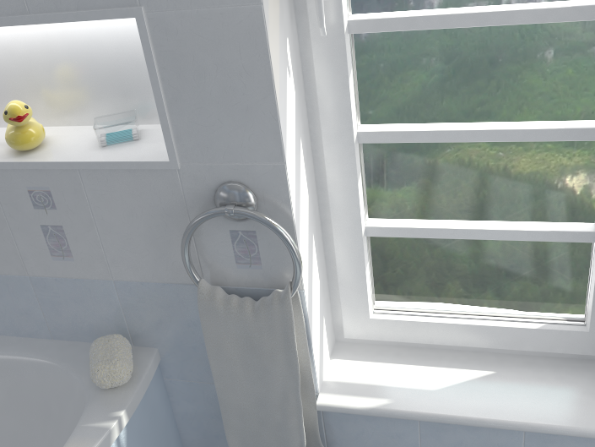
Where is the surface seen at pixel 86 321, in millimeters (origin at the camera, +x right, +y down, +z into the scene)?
(-571, 265, 1997)

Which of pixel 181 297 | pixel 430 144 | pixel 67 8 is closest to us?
pixel 67 8

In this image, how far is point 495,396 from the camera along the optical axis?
6.06ft

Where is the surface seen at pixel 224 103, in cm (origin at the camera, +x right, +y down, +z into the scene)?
(-15, -25, 155)

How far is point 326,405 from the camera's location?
74.5 inches

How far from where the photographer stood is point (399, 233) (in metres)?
1.85

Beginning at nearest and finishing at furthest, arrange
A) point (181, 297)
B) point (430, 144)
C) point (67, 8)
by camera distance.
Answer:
1. point (67, 8)
2. point (430, 144)
3. point (181, 297)

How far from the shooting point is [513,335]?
1.91 metres

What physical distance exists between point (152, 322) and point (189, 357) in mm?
138

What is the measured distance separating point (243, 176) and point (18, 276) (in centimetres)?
76

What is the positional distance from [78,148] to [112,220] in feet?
0.62

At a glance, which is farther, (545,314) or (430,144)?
(545,314)

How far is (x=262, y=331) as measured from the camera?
1760mm

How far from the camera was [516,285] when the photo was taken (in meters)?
1.85

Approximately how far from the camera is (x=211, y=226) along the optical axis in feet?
5.65

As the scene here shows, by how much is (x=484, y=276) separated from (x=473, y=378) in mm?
268

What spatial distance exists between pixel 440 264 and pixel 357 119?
1.41 ft

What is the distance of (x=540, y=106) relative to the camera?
1.60m

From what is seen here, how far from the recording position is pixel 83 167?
5.63 ft

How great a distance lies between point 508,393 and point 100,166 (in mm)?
1124

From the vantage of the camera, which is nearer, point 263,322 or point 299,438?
point 263,322

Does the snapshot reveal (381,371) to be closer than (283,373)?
No

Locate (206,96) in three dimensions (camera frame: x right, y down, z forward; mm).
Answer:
(-188, -260, 1548)
